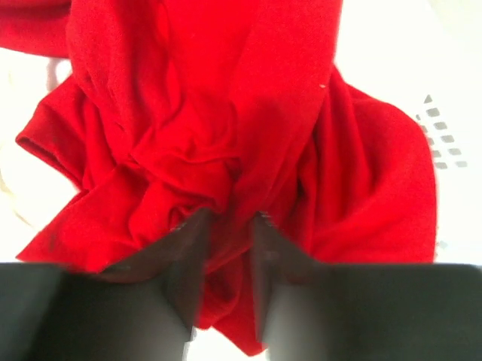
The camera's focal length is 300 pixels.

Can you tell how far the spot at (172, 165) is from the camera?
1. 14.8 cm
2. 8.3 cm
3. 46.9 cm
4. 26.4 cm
1

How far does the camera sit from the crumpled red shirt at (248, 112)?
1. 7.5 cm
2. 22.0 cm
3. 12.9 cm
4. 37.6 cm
3

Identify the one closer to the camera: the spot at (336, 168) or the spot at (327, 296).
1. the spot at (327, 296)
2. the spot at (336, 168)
1

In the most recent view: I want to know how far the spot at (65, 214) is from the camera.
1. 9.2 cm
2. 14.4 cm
2

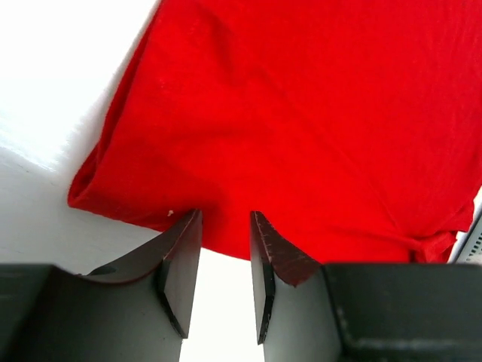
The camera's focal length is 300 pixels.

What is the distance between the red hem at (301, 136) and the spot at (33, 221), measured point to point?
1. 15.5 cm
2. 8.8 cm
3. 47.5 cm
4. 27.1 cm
1

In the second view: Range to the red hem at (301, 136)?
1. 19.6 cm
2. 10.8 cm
1

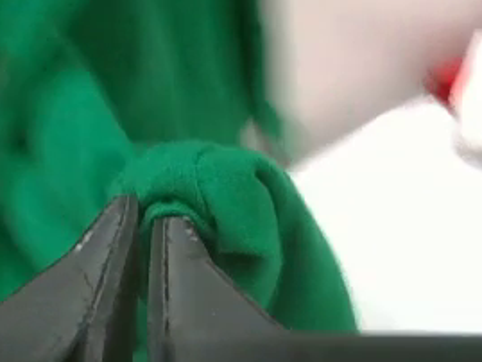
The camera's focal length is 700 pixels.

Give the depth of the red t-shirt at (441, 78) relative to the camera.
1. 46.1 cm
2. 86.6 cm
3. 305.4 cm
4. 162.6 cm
2

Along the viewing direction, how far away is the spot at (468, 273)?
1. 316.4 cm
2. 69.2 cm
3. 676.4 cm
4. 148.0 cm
2

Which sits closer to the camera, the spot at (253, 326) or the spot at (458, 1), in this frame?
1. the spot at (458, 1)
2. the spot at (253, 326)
2

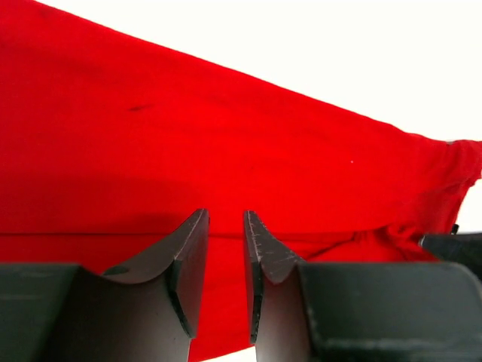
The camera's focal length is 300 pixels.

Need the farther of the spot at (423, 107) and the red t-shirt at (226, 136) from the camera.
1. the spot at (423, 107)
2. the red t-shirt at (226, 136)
1

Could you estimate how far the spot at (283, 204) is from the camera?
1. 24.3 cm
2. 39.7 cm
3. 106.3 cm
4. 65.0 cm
1

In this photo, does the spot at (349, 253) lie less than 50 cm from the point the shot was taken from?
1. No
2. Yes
2

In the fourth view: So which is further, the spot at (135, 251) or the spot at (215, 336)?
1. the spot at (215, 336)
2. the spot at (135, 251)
1

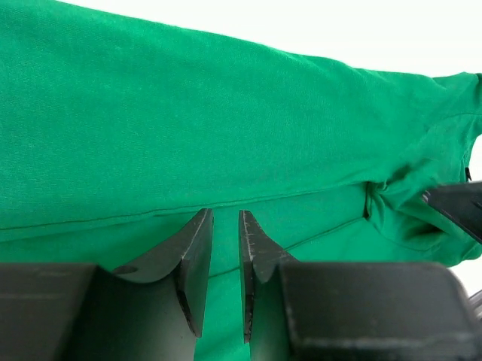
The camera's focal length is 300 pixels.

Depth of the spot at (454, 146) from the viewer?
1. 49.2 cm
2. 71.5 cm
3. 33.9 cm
3

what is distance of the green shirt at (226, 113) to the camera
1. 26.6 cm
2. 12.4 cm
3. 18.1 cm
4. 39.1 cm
3

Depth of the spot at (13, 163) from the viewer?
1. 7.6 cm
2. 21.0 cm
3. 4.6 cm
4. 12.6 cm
4

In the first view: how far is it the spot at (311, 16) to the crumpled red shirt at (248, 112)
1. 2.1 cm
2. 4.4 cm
2

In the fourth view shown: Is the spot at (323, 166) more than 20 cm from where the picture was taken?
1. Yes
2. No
1

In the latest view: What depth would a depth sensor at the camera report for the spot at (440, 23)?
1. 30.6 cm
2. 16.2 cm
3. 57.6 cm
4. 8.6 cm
1

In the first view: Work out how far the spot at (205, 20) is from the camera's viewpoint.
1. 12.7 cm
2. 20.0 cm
1

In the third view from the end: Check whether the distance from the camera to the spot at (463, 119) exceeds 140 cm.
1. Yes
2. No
2

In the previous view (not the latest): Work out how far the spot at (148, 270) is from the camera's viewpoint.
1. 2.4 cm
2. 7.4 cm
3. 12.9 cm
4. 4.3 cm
2

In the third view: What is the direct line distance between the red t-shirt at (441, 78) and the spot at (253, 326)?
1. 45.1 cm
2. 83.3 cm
2

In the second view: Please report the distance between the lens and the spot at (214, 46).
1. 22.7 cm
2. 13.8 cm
2

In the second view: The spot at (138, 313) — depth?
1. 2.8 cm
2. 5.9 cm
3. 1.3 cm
2

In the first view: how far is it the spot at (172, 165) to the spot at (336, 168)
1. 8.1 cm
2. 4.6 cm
1

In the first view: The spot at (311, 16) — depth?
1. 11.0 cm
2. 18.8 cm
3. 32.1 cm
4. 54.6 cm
1

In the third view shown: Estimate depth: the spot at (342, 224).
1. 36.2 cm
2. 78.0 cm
2

